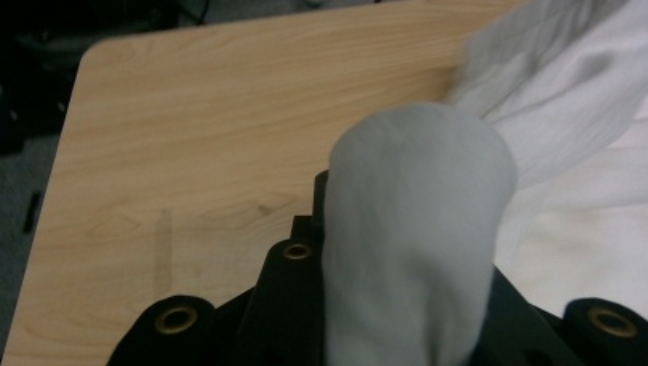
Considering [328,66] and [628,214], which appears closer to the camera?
[628,214]

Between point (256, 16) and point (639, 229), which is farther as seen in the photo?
point (256, 16)

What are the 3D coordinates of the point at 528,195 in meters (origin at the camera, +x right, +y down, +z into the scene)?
(0.120, 0.008, 0.202)

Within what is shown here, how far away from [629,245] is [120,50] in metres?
0.404

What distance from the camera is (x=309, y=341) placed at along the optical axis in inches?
2.18

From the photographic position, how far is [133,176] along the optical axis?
0.778 ft

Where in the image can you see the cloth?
(421, 234)

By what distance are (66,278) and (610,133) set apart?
1.131 feet

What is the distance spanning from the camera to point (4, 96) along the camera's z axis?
1139 mm

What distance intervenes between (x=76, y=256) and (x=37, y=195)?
0.982m

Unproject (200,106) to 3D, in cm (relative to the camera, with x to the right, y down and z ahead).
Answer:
(-9.6, -6.0, 27.0)

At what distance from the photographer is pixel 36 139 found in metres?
1.053

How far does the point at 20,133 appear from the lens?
106.6 cm

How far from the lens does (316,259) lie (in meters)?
0.078

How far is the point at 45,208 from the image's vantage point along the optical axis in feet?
0.742

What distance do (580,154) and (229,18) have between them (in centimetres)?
143.4

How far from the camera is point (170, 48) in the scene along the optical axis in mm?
309

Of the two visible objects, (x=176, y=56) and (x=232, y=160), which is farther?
(x=176, y=56)
